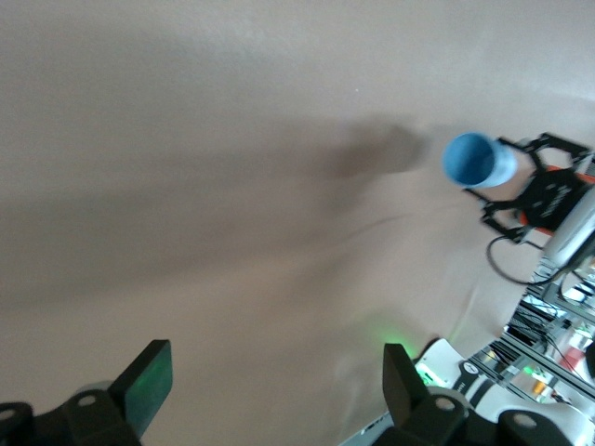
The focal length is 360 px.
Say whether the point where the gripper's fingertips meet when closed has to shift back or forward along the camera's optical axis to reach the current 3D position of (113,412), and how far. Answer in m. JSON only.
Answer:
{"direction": "back", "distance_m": 0.060}

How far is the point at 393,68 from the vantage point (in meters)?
0.497

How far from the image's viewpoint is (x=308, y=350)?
663mm

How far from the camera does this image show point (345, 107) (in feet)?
1.549

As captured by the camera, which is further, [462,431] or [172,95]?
[172,95]

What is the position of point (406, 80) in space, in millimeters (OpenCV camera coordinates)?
(155, -214, 522)

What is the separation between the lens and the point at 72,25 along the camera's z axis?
0.892 feet

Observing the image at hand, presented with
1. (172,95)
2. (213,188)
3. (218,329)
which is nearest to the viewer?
(172,95)

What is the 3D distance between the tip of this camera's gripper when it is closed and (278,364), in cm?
49.2

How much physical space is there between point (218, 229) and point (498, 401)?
0.886 m

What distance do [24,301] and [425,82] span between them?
57.8 cm

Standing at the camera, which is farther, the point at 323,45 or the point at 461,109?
the point at 461,109

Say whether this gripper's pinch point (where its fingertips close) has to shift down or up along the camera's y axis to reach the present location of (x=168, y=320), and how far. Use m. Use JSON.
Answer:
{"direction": "down", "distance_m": 0.052}

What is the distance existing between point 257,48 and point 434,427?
369mm

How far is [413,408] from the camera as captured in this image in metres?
0.111

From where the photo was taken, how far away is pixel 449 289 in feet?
3.162

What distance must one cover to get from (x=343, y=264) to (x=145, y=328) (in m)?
0.326

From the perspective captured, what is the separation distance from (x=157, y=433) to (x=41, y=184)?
39.3 cm

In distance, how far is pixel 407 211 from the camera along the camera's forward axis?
673 mm

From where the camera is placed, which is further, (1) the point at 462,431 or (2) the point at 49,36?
(2) the point at 49,36

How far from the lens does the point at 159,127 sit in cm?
34.1

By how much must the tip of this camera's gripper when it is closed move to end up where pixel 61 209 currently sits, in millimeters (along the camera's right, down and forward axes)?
(-203, -78, 155)

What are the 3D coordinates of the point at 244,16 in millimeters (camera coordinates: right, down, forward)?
(-55, -204, 346)

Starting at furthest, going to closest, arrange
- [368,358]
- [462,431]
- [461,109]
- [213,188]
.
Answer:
1. [368,358]
2. [461,109]
3. [213,188]
4. [462,431]

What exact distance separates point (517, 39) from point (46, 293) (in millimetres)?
825

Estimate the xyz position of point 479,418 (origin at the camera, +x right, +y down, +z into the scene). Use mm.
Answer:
(54, 58, 108)

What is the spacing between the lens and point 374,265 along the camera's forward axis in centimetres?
68.0
